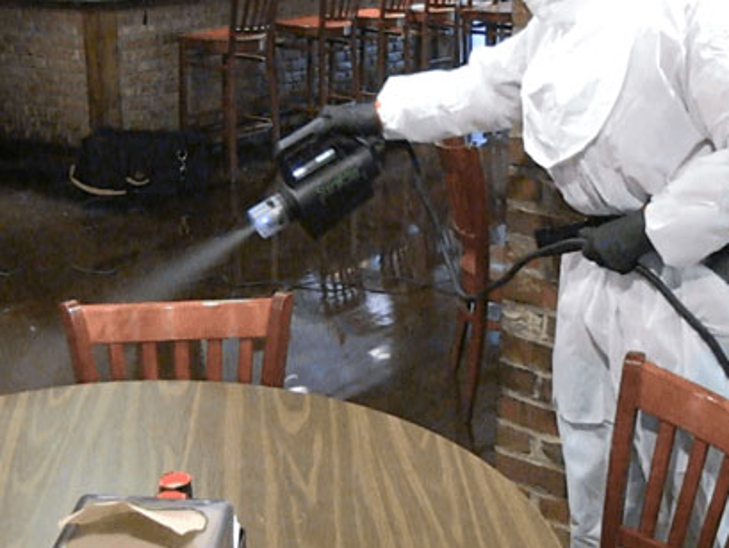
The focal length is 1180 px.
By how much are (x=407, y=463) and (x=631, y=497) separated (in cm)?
72

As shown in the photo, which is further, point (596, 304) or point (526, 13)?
point (526, 13)

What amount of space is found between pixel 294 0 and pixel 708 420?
629 centimetres

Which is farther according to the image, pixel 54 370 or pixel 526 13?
pixel 54 370

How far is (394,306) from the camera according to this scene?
451cm

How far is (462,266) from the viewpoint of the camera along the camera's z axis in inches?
142

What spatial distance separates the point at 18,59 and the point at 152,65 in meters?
0.86

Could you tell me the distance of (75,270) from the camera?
488cm

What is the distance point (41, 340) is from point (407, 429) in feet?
8.55

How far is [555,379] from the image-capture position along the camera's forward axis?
2.37 metres

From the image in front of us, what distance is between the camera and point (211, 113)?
713 centimetres

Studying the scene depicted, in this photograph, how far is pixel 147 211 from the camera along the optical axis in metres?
5.76

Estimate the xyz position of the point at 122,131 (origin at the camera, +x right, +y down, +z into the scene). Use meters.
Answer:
(-1.30, -0.76, 6.23)

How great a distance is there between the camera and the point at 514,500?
1679mm

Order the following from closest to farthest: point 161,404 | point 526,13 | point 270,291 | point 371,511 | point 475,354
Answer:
point 371,511 → point 161,404 → point 526,13 → point 475,354 → point 270,291

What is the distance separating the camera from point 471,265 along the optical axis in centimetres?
353

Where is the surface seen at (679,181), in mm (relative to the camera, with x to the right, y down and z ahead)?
(541, -160, 2030)

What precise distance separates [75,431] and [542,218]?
125 cm

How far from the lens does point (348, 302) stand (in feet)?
14.9

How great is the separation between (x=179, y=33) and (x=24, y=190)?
138 centimetres

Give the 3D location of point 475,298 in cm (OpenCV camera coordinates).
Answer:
(31, 7, 327)

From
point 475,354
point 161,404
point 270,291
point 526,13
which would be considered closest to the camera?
point 161,404

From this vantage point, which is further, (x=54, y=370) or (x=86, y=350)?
(x=54, y=370)
